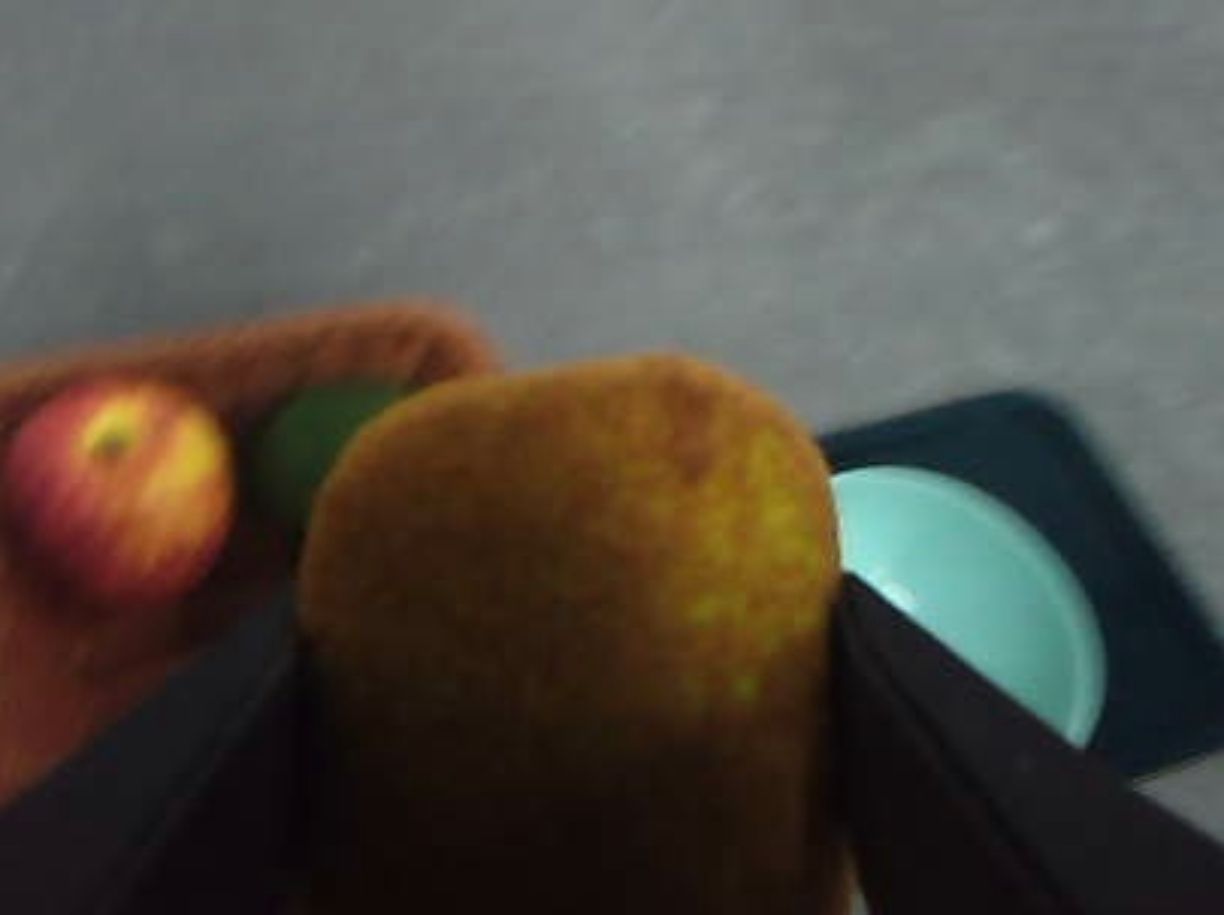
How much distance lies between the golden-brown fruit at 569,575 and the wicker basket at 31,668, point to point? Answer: 39 centimetres
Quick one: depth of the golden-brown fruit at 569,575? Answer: 10 centimetres
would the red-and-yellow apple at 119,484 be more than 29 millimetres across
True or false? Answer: true
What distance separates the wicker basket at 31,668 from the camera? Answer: 44 centimetres
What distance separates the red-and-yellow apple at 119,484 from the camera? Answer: 43 centimetres
